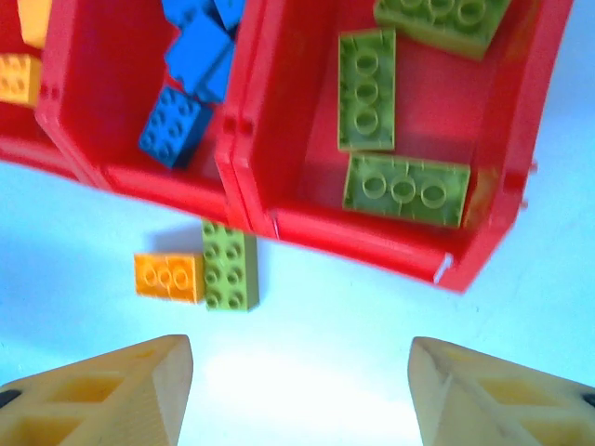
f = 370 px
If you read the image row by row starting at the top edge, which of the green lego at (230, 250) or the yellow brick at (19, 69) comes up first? the yellow brick
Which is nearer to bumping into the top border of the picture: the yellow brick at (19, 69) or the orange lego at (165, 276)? the yellow brick
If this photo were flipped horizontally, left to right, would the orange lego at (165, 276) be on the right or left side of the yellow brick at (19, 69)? left
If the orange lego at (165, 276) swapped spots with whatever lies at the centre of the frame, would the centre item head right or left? left
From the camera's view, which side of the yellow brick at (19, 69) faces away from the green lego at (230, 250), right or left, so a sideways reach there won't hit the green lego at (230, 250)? left
